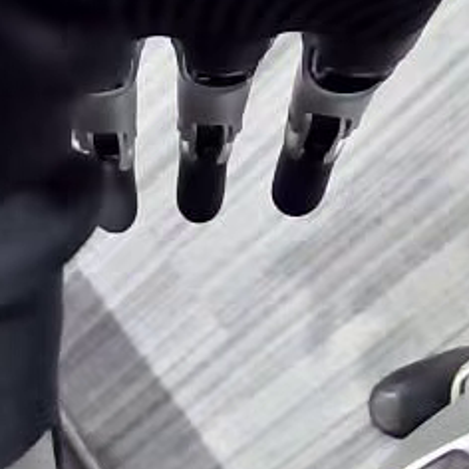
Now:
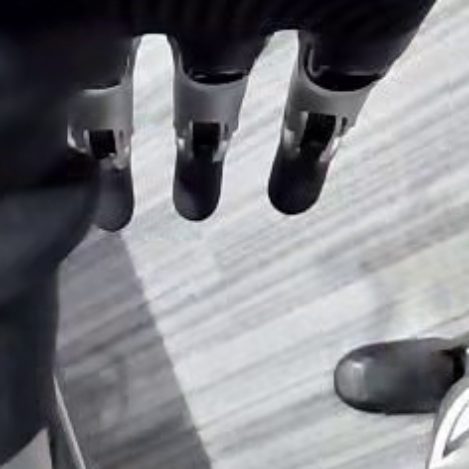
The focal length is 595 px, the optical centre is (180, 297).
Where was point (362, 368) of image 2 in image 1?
[396, 396]
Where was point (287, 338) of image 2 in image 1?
[310, 381]
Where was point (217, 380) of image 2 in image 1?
[249, 442]
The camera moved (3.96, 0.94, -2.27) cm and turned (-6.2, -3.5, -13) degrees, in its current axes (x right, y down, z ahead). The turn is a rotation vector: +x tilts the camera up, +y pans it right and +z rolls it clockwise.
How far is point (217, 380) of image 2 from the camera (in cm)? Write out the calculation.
In image 1: (249, 442)
Lens distortion: small
With the camera's turn undone = (249, 442) rotated by (6.2, 3.5, 13) degrees = (257, 392)
Parallax in x = 257 - 217 = 40 px
Pixels from centre = 257 - 180 = 77 px
Depth = (focal length * move right - pixels from centre * move ahead) / parallax = (595 * 3.96 - 77 * (-2.27)) / 40 = (2356.2 - (-174.79)) / 40 = 2530.99 / 40 = 63.3 cm
